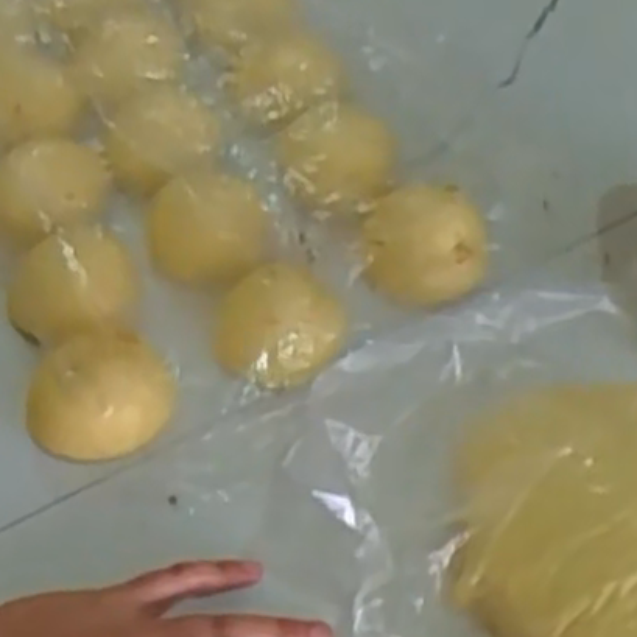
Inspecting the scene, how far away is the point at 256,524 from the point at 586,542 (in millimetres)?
146

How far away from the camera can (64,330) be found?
1.749 feet

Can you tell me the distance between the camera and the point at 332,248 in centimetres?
56.8

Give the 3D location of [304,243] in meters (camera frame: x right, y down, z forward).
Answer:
(-0.007, -0.038, 0.567)

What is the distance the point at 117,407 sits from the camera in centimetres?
52.6

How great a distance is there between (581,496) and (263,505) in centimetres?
14.0

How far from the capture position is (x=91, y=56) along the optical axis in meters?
0.634

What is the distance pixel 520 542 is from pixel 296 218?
20.9cm

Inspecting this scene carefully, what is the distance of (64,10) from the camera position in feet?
2.139

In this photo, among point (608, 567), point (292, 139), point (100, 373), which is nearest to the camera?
point (608, 567)

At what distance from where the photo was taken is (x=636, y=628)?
41.1 centimetres

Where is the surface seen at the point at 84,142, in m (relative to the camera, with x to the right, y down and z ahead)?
(-0.125, -0.094, 0.595)

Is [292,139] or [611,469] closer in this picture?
[611,469]

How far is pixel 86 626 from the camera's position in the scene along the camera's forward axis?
44.9cm

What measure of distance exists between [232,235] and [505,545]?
0.214 m

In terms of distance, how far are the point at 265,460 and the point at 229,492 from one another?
0.072 ft

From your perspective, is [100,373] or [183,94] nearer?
[100,373]

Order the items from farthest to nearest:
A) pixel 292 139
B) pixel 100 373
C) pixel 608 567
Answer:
1. pixel 292 139
2. pixel 100 373
3. pixel 608 567

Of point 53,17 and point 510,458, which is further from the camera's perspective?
point 53,17

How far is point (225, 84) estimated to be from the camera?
62.9 centimetres

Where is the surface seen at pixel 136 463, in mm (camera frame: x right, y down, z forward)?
(-83, 66, 514)

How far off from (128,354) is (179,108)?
0.165 m

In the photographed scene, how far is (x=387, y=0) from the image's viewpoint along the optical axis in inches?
28.47
